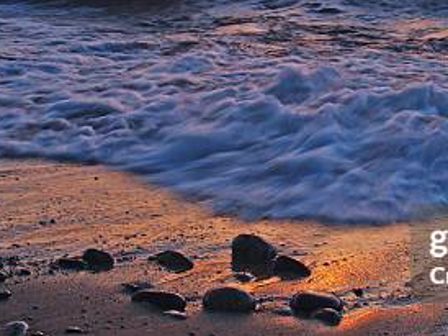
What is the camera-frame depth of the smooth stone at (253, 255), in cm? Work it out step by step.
Edges: (230, 253), (277, 253)
Physical span parallel to the image plane: about 18.8 cm
Span in the image = 277 - 230 = 47 px
Focal length: about 830 px
Distance from the camera = focal length * physical span / span in the image = 830 * 18.8 / 47 = 332.0 cm
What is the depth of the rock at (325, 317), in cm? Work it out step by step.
Edges: (313, 312), (342, 321)
Physical span parallel to the image plane: about 10.1 cm
Span in the image = sqrt((342 - 313)^2 + (321 - 312)^2) = 30 px
Distance from the camera = focal length * physical span / span in the image = 830 * 10.1 / 30 = 279.4 cm
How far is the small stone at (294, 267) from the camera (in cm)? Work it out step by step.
Edges: (272, 264), (311, 274)
Physical span parallel to the image plane: about 15.3 cm
Span in the image = sqrt((311 - 272)^2 + (274 - 264)^2) = 40 px
Distance from the camera = focal length * physical span / span in the image = 830 * 15.3 / 40 = 317.5 cm
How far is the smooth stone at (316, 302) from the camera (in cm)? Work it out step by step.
Edges: (288, 303), (344, 303)
Physical span parallel to the image plane: about 19.4 cm
Span in the image = 344 - 288 = 56 px
Distance from the camera = focal length * physical span / span in the image = 830 * 19.4 / 56 = 287.5 cm
